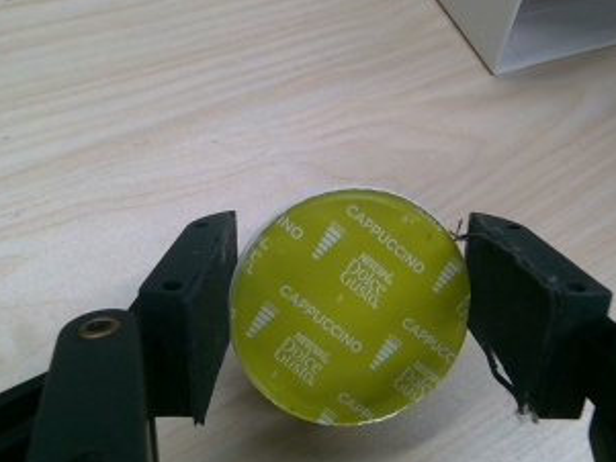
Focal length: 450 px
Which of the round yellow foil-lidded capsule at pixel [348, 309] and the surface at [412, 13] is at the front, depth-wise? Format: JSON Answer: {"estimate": "round yellow foil-lidded capsule at pixel [348, 309]"}
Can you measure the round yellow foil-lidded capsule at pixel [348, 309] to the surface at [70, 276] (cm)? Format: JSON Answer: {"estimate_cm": 8.7}
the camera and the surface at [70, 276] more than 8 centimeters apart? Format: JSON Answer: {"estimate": true}
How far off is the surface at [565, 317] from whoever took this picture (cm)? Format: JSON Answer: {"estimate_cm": 6.8}
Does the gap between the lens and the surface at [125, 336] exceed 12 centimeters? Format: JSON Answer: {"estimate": false}
